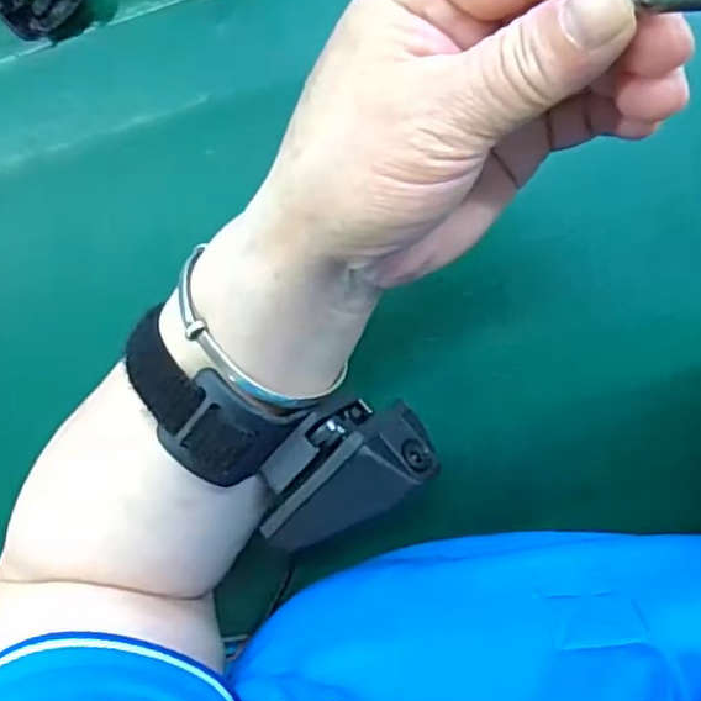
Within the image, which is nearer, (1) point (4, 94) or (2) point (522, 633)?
(2) point (522, 633)

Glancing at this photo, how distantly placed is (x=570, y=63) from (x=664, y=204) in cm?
18.9

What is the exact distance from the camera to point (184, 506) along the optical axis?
0.260m

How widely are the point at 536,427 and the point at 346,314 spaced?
0.492ft

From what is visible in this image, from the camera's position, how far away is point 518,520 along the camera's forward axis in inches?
13.61

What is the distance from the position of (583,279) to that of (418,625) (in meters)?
0.171

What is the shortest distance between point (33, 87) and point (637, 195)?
284 millimetres

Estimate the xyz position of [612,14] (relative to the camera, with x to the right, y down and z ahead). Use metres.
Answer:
(0.054, -0.069, 0.152)

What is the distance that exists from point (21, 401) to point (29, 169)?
11.7 centimetres

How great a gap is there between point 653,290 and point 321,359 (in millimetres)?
170

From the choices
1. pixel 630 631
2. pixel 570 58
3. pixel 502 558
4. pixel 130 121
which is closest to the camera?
pixel 570 58

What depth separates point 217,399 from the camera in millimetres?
232

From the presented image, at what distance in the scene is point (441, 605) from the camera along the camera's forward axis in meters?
0.255

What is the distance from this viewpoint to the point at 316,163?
0.613ft

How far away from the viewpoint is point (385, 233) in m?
0.191

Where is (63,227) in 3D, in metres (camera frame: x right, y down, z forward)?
(-0.139, -0.060, 0.348)

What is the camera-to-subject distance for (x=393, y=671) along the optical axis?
23.6 centimetres

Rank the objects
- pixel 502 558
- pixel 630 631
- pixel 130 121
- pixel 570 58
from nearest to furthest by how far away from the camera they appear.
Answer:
pixel 570 58 → pixel 630 631 → pixel 502 558 → pixel 130 121

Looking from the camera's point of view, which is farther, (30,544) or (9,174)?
(9,174)

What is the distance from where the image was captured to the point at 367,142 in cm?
17.9

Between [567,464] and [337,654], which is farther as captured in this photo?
[567,464]

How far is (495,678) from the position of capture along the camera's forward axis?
0.764 ft

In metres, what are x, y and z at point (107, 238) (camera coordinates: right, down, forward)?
(-0.118, -0.054, 0.349)
